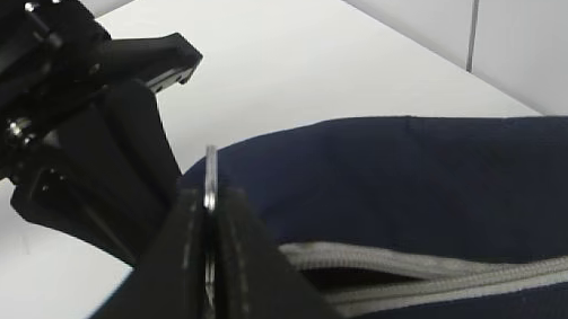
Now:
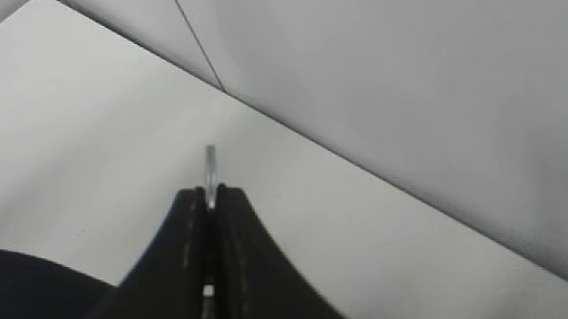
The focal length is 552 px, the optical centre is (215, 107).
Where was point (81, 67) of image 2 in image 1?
[307, 22]
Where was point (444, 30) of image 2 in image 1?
out of view
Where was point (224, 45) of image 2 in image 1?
[510, 35]
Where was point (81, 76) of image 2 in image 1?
[309, 30]
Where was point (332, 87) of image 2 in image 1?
out of view
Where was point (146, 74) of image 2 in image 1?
[381, 43]
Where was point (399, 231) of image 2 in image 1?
out of view
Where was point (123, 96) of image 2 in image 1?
[359, 56]
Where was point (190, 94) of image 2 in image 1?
[433, 69]
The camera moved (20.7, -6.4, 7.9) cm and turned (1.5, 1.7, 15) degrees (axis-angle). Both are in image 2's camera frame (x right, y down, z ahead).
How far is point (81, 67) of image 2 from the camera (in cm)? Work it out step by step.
Same point in image 1: (307, 22)
Lens distortion: small
Without the rotation = (307, 22) rotated by (-1.5, -1.7, -15) degrees = (267, 18)
Shift in x = 267 - 81 = 186 px
Pixels from centre = 267 - 215 = 52 px
Depth = (focal length * move right - pixels from centre * move ahead) / shift = (552 * 20.7 - 52 * 7.9) / 186 = (11426.4 - 410.8) / 186 = 11015.6 / 186 = 59.2 cm
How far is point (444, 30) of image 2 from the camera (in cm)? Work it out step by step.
Same point in image 1: out of view, so can't triangulate
Estimated depth: about 20.7 cm
